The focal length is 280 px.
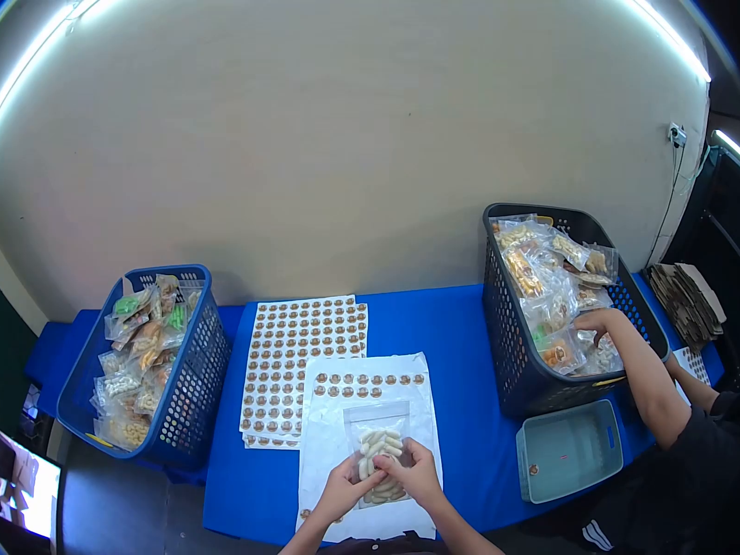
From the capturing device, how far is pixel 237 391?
0.71 metres

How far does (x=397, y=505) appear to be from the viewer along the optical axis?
48.4 cm

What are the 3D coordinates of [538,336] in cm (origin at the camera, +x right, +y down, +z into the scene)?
(36.6, 12.5, 52.7)

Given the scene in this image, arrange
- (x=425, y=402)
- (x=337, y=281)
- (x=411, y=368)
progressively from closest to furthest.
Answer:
(x=425, y=402) → (x=411, y=368) → (x=337, y=281)

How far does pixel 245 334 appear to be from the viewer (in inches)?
34.46

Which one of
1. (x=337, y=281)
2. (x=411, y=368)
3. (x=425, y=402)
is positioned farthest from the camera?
(x=337, y=281)

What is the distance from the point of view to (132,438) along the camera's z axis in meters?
0.43

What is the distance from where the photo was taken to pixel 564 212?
749mm

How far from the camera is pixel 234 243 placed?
0.83 meters

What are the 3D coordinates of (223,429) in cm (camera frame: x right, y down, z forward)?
(-39.6, 42.0, 61.9)

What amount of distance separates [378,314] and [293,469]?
54.7 cm

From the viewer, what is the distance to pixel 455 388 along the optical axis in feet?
2.36

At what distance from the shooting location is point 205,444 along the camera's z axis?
0.59m

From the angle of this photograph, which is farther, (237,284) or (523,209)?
(237,284)

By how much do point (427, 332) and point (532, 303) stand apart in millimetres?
368

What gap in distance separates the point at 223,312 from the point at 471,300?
3.052 feet

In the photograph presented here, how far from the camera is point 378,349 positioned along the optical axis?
2.744 ft

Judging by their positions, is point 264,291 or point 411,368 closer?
point 411,368

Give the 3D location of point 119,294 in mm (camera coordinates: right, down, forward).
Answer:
(-836, 54, 674)

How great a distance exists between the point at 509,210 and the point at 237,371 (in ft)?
3.10

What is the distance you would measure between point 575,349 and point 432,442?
41.3cm

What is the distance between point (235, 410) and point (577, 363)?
87.5 cm
